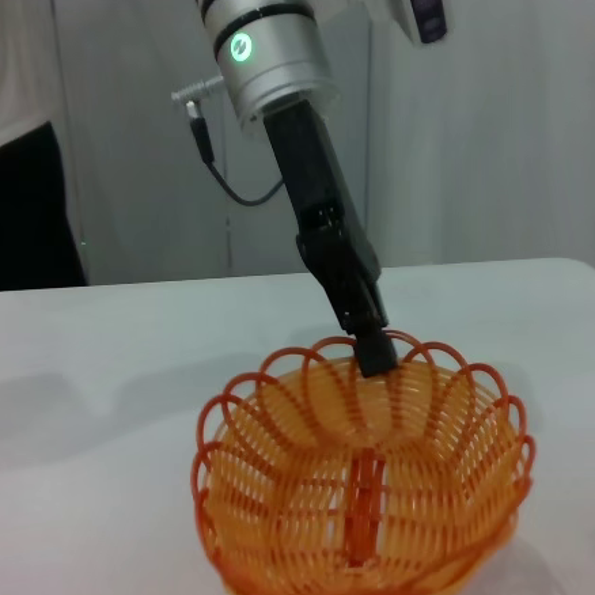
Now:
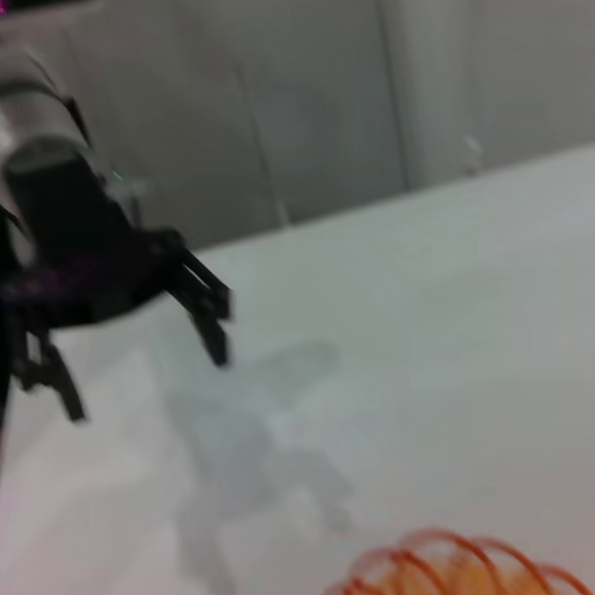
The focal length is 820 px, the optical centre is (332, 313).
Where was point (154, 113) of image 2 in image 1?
[130, 180]
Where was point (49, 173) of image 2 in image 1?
moved
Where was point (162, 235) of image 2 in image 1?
moved
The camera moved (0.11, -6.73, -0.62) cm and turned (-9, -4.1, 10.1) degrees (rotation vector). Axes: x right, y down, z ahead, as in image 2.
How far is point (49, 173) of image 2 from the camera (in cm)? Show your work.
In image 1: it moved, so can't triangulate
Estimated depth ≈ 38.1 cm
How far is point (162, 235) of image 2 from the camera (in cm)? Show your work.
In image 1: it moved, so can't triangulate
Estimated depth ≈ 39.1 cm
